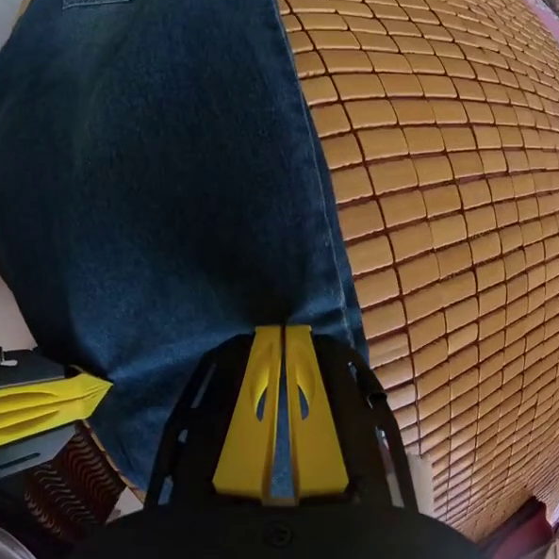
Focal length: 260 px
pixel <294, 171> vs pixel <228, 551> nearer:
pixel <228, 551>
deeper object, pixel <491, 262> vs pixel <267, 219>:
pixel <491, 262>
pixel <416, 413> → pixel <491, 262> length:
11.9 centimetres
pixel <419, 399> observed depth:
15.0 centimetres
